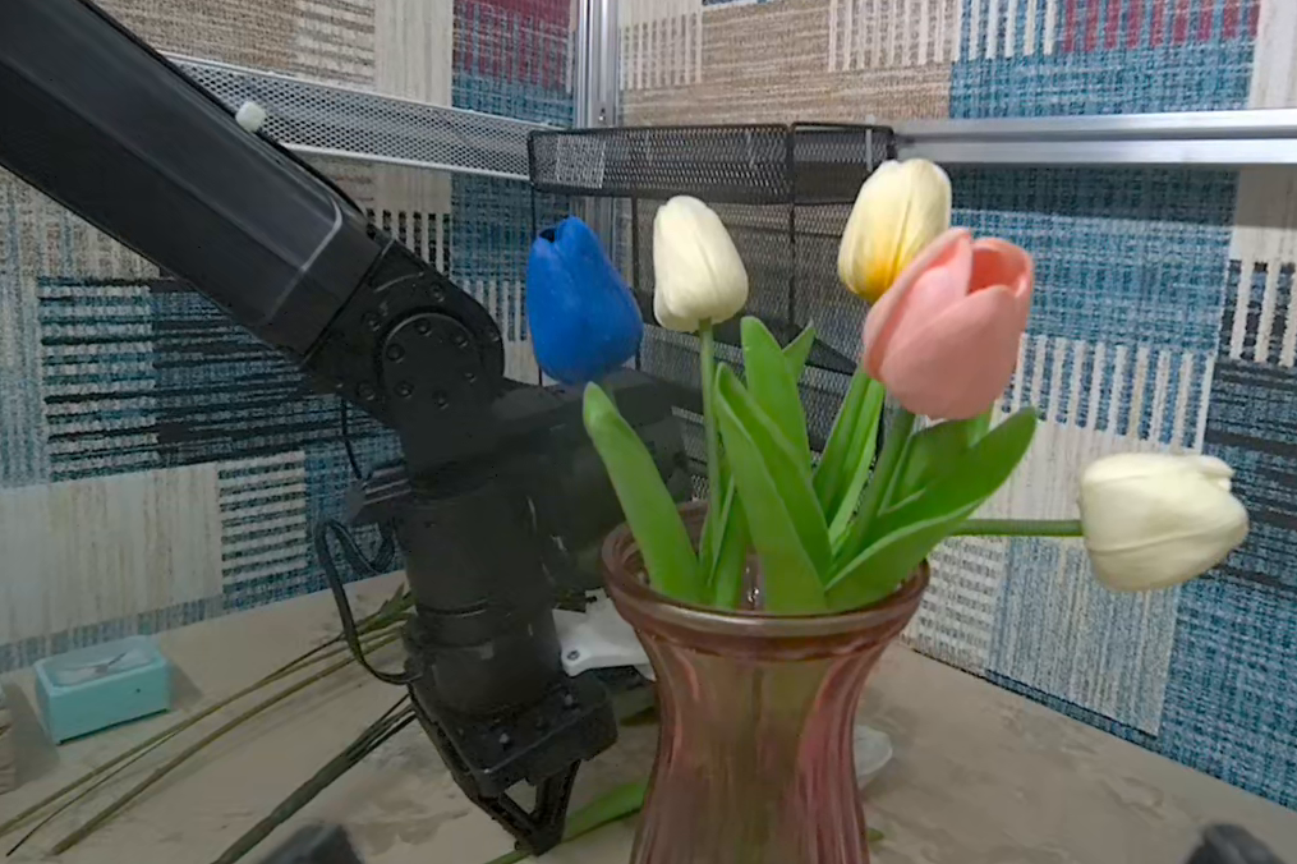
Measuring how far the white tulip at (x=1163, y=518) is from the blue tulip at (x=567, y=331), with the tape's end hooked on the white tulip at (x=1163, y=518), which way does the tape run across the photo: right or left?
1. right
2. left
2
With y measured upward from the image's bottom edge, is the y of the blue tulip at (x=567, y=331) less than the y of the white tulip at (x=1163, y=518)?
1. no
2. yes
1
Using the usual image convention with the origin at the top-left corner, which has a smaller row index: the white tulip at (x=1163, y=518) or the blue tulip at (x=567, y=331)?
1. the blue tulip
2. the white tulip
1
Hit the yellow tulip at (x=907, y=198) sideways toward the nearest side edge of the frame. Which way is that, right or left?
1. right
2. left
1
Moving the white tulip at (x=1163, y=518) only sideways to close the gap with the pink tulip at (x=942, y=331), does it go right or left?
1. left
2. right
1
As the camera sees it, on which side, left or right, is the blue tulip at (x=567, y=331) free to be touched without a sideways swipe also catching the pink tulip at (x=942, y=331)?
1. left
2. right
1
